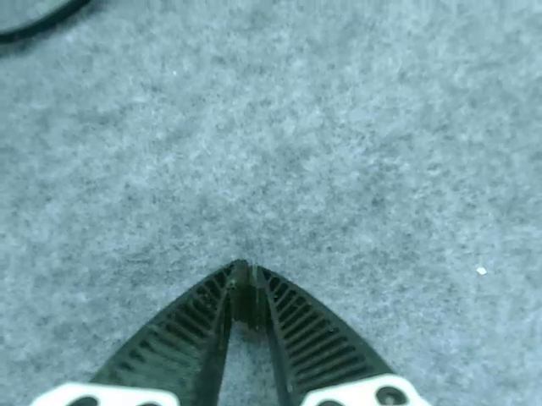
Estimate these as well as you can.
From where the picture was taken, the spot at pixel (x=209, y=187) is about 12.2 centimetres away.
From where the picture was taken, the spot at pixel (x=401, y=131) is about 11.8 centimetres away.
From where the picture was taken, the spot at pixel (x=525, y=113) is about 11.9 centimetres away.
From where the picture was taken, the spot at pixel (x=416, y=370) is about 12.1 centimetres away.
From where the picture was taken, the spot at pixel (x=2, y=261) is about 12.4 centimetres away.
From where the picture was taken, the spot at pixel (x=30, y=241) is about 12.4 centimetres away.
